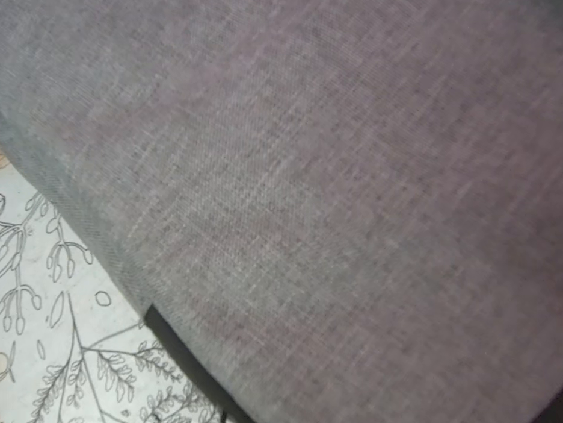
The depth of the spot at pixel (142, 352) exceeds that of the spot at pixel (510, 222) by 2.8 centimeters.
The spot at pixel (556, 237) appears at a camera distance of 9.5 centimeters.
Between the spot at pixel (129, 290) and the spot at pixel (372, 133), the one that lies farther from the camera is the spot at pixel (129, 290).
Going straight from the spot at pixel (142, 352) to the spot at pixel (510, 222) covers 10.5 centimeters.
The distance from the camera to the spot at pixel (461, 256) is 9.3 centimeters.
